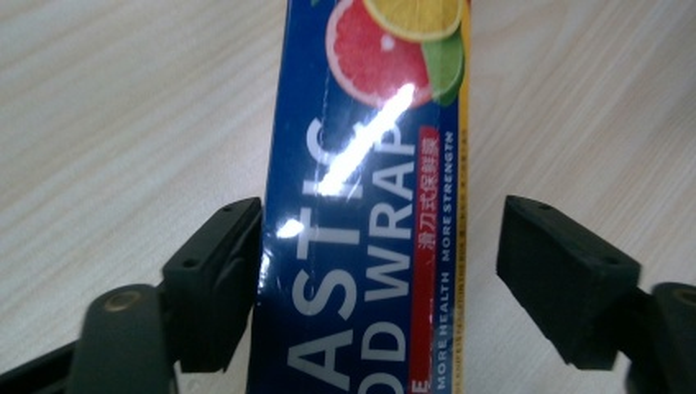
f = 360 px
> If I'm looking through this camera, how far away is the surface at (x=297, y=53) in centimetres? Format: JSON
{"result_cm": 8.5}
> Locate a plastic wrap box with one point. Format: JSON
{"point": [370, 204]}
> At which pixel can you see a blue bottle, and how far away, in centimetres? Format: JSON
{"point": null, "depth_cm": null}
> How far does the camera sit from the surface at (x=375, y=358) in centimetres? Format: JSON
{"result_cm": 7.6}
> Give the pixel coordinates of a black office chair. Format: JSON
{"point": null}
